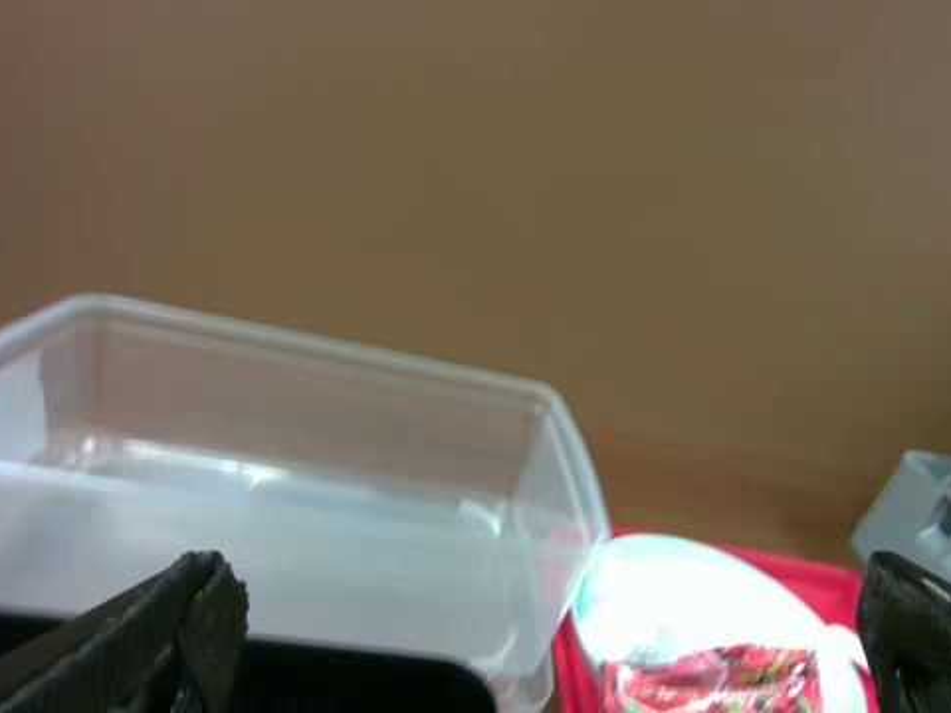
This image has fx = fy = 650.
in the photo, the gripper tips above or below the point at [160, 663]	Above.
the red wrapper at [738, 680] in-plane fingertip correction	Right: 3.9 inches, down: 9.0 inches.
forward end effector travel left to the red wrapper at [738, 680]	6.2 inches.
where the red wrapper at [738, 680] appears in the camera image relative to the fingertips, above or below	Below.
